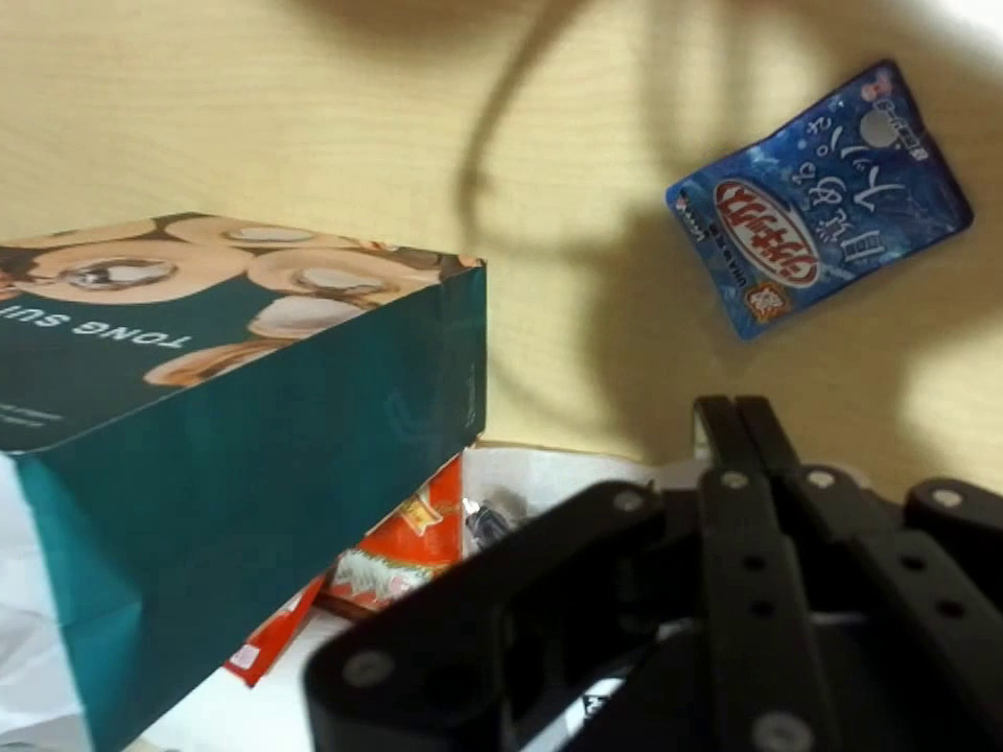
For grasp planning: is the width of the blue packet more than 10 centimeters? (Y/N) N
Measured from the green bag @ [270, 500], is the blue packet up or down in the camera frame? up
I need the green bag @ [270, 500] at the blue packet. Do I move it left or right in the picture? right
